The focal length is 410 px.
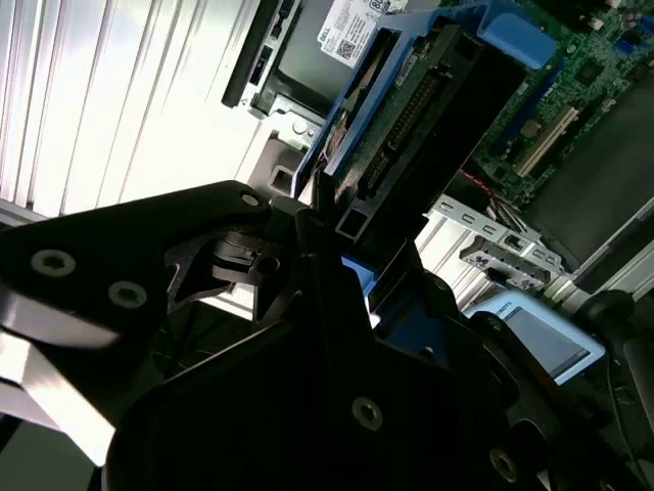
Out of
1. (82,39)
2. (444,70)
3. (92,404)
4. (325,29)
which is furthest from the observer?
(82,39)

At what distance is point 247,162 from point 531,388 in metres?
0.430

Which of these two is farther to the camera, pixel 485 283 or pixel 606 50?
pixel 485 283

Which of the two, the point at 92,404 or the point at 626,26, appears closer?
the point at 92,404

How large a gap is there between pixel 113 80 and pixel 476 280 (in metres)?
0.522

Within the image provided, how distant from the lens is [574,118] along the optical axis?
426mm

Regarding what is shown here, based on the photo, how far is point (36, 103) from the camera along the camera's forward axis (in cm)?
44.8

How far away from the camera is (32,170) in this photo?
19.28 inches

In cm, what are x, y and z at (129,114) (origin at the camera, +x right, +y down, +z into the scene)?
(-22.2, -14.6, 45.4)

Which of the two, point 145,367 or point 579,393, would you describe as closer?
point 145,367

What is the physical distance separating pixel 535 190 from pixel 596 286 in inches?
6.24

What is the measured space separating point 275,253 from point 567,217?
40.3 centimetres

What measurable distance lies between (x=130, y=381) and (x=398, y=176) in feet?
0.312

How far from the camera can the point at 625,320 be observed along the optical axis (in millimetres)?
580

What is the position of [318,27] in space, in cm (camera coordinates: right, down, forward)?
(-0.5, -14.4, 26.7)

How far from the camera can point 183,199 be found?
97 millimetres

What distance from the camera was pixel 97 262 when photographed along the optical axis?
0.234 feet

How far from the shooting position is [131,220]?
84 mm

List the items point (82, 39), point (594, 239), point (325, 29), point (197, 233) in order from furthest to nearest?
point (82, 39)
point (594, 239)
point (325, 29)
point (197, 233)

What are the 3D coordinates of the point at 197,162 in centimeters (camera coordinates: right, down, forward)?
(-15.4, -9.8, 48.5)

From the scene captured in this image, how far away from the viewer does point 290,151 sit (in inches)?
18.61

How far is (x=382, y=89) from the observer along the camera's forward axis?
14.9cm

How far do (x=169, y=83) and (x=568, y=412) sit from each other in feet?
1.519
